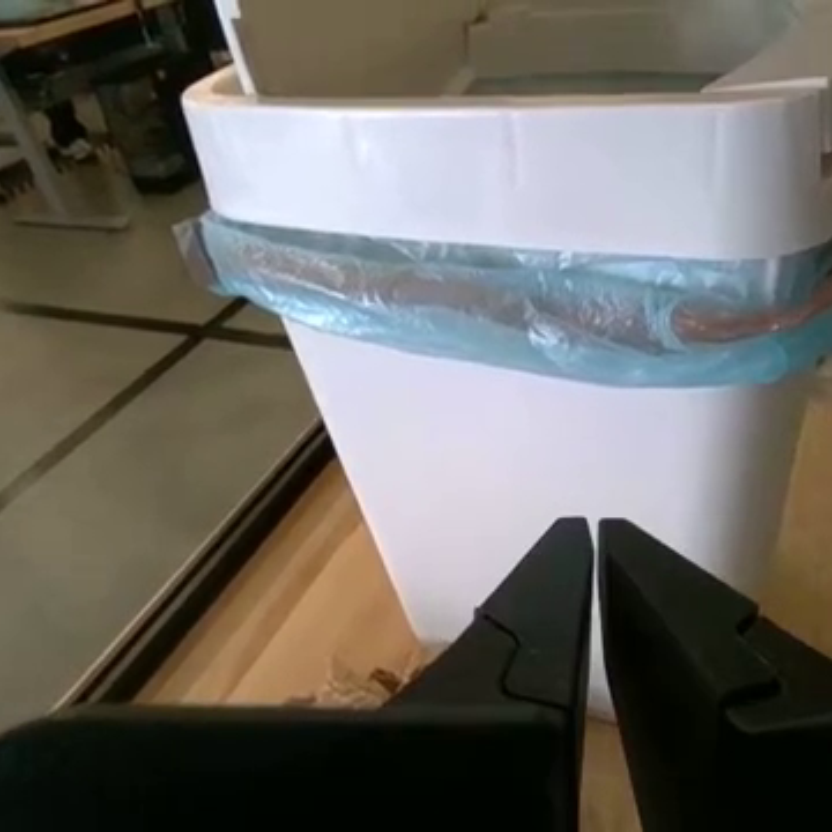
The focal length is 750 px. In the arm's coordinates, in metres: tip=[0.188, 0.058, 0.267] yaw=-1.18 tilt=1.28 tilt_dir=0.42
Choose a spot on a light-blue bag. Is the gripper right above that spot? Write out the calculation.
Light-blue bag: pixel (468, 287)
Where the gripper would land: below the image
Offset right in the image ~ -0.025 m
Offset up in the image ~ 0.114 m
Image right, in the arm's axes = (cos(yaw), sin(yaw)) = (cos(-1.18), sin(-1.18)) = (0.381, -0.925)
Image up, in the arm's axes = (-sin(yaw), cos(yaw)) = (0.925, 0.381)
Move = offset right * image right + offset up * image up = -0.025 * (0.381, -0.925) + 0.114 * (0.925, 0.381) = (0.096, 0.067) m
Target = tip + move = (0.188, 0.058) + (0.096, 0.067) = (0.284, 0.125) m
Length of the move = sqrt(0.096**2 + 0.067**2) = 0.117 m
Lined up (within 0.02 m)? 0.117 >= 0.02, so no
